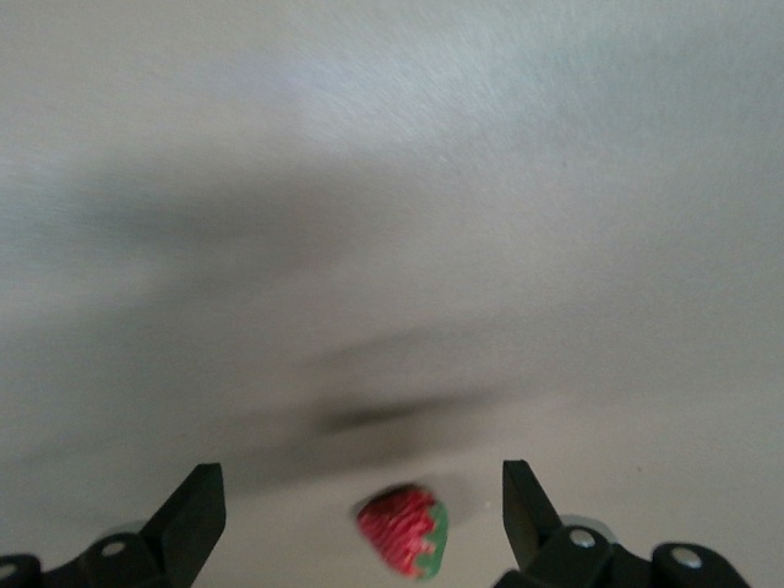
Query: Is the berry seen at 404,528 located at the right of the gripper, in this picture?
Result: Yep
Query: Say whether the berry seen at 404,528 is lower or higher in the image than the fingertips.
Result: In the image, the berry seen at 404,528 appears lower than the fingertips.
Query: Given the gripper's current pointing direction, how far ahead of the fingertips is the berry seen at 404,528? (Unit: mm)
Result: The berry seen at 404,528 lies ahead of the gripper tips, along the gripper axis, by 14 mm.
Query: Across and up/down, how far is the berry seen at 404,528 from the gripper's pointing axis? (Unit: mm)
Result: Aligning the claw with the berry seen at 404,528 in the tool frame takes 15 mm right and 32 mm down.
